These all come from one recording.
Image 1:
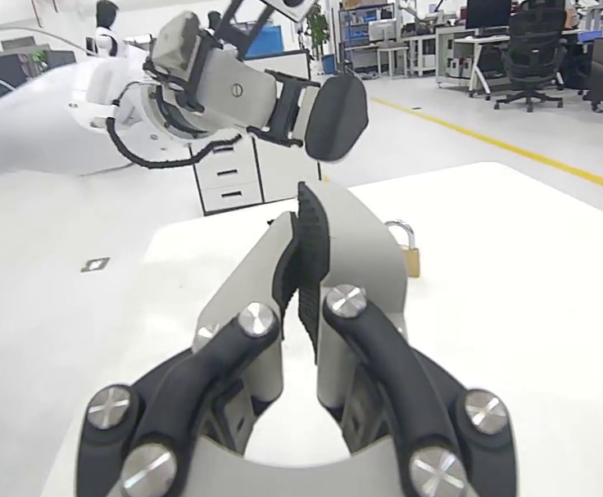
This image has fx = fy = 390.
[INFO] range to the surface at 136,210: 307 centimetres.
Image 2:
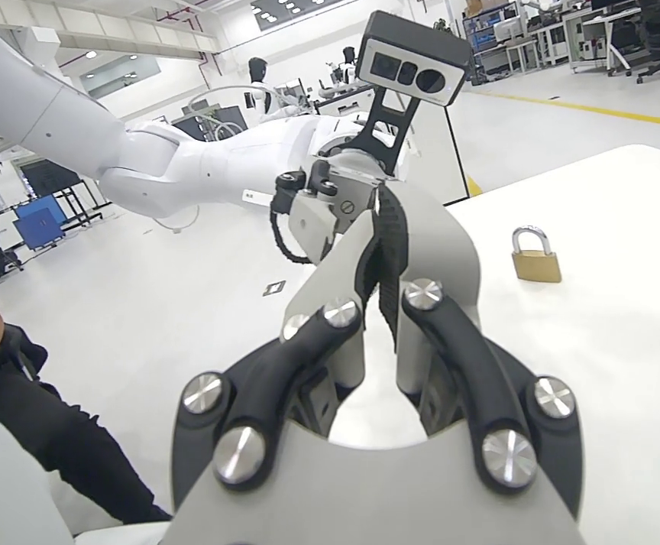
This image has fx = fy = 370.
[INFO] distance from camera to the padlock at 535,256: 36 centimetres.
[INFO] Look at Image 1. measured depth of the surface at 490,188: 61 centimetres.
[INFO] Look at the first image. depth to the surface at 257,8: 28 centimetres.
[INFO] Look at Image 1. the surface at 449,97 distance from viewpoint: 559 centimetres.
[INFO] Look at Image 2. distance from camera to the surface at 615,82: 375 centimetres.
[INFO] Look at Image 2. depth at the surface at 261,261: 317 centimetres.
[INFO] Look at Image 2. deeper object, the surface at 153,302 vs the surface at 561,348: The surface at 153,302.
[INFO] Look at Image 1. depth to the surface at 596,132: 321 centimetres.
